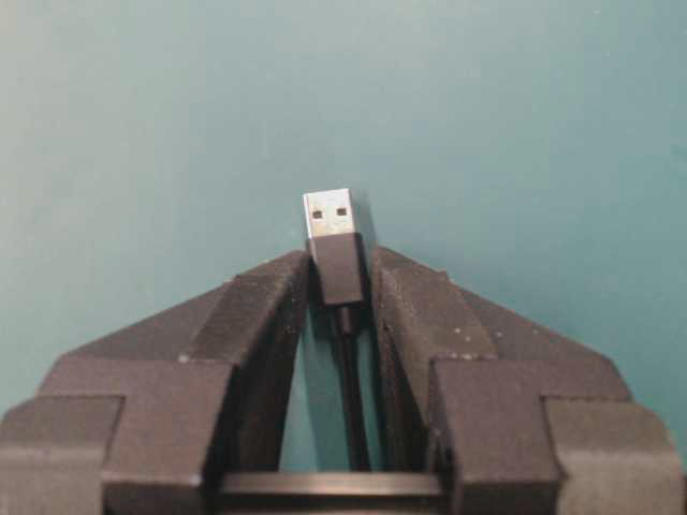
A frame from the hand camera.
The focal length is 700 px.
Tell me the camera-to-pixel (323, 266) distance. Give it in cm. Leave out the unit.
15.9
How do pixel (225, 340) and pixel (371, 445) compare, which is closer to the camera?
pixel (225, 340)
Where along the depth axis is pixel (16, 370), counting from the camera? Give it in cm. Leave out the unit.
15.2
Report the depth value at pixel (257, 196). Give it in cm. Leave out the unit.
16.3
